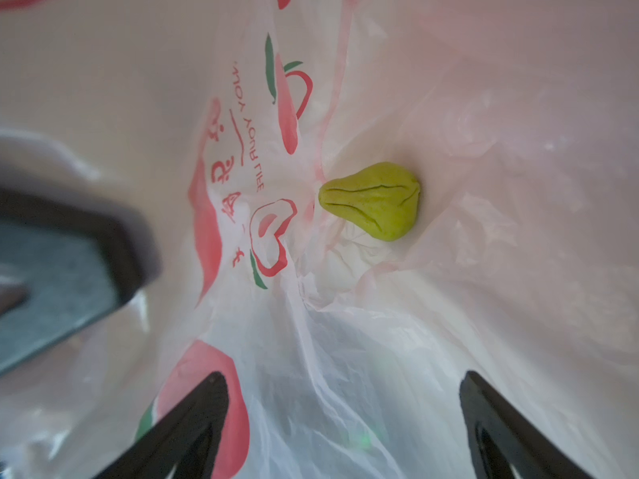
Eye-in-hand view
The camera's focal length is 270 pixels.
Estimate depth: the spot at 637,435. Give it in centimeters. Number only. 13.1
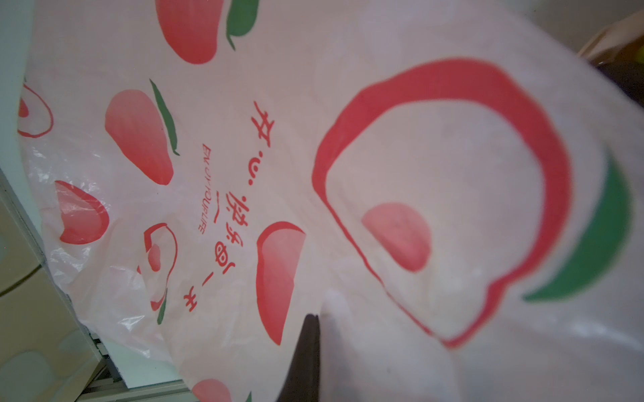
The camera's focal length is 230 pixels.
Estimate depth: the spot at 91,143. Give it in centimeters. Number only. 17.5
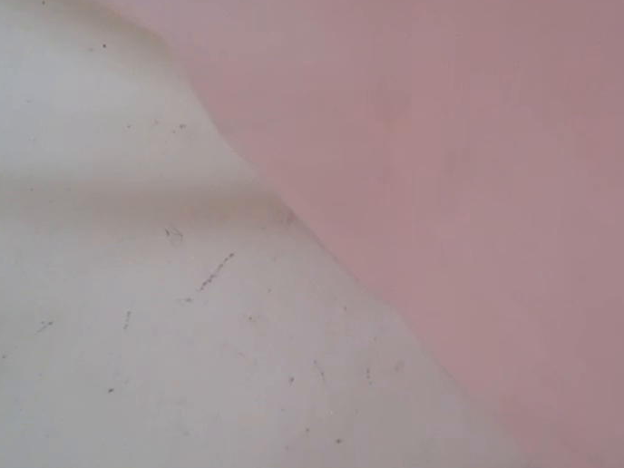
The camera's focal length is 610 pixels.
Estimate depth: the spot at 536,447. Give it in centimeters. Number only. 13.7
